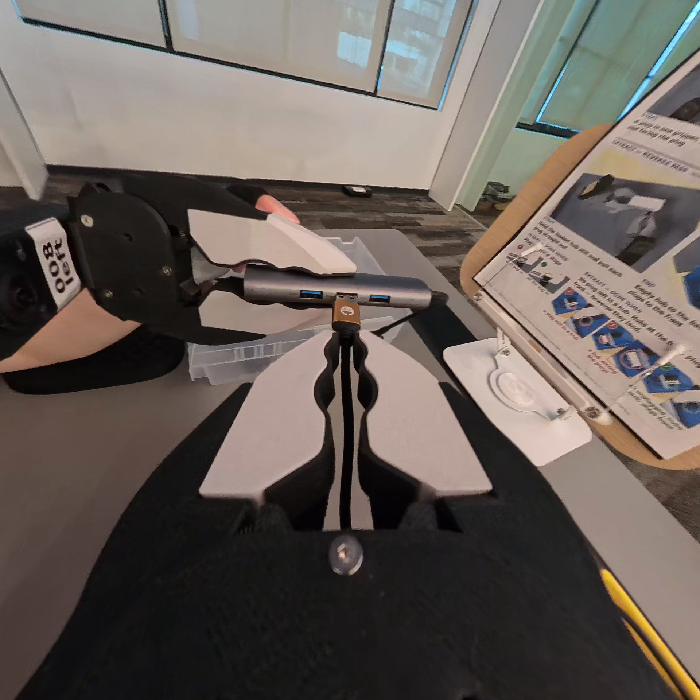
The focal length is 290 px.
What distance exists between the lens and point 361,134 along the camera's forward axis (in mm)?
2670

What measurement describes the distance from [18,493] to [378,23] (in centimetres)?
329.5

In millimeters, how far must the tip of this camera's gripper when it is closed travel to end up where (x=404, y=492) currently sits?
88

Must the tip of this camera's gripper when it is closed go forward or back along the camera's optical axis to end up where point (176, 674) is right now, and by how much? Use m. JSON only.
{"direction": "back", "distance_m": 0.107}

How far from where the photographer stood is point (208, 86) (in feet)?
6.709

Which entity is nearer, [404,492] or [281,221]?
[404,492]

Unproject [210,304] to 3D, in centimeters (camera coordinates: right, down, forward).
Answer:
(-8.4, -2.7, 17.5)

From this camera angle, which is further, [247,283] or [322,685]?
[247,283]

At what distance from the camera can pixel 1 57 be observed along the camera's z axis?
1.633 metres

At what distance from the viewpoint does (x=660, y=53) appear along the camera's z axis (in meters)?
3.384

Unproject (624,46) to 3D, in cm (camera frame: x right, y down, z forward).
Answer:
(294.7, -326.0, 315.0)

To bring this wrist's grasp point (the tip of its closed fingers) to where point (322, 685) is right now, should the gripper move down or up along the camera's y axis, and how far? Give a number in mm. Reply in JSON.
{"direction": "down", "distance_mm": 50}

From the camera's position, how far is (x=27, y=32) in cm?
161.4

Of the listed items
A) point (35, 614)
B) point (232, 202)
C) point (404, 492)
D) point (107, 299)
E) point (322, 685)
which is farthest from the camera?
point (35, 614)

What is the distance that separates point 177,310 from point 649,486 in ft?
6.275

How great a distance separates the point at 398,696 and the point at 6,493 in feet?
1.358

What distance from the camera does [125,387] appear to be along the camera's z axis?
36.7 centimetres

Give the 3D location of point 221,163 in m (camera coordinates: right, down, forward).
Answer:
(-1.054, -1.522, 2.401)

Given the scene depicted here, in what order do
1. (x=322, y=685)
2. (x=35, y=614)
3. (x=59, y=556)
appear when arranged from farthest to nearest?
(x=59, y=556) > (x=35, y=614) > (x=322, y=685)

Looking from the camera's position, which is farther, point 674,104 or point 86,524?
point 674,104

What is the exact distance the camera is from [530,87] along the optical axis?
2.573m

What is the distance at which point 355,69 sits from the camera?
236.1 cm

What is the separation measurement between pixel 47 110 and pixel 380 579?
302.5cm

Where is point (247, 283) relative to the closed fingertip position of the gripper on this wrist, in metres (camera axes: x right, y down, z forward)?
(-0.055, -0.030, 0.017)

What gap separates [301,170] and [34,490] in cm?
299.4

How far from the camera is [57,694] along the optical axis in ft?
0.129

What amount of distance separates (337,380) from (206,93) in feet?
8.731
